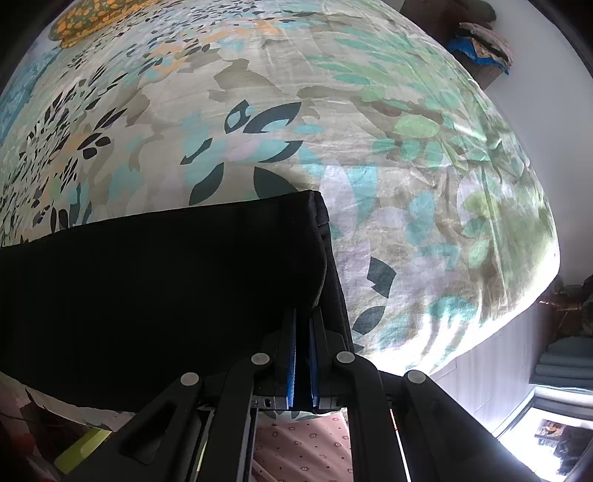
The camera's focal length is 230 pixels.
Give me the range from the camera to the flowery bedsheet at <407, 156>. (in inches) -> Approximately 6.9 in.
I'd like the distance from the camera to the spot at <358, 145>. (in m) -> Estimated at 0.173 m.
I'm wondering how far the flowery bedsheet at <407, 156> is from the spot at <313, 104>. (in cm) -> Around 10.0 cm.
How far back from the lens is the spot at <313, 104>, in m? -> Estimated at 0.181 m.
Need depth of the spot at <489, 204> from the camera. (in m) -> It's about 0.168 m away.
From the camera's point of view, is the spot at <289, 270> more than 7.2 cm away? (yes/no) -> yes
